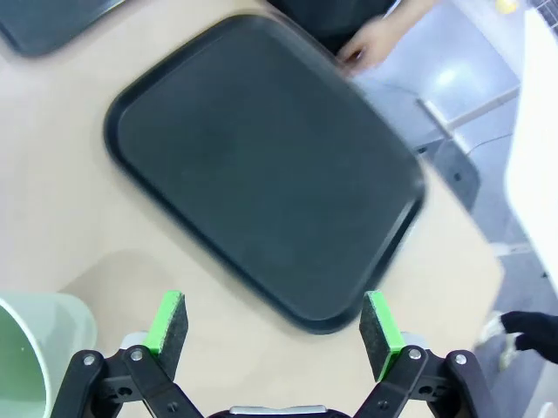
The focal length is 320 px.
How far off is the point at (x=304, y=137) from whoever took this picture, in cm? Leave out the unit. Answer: 34.7
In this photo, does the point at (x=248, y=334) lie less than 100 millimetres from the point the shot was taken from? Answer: nope
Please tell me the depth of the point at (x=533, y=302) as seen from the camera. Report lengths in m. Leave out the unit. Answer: 1.647
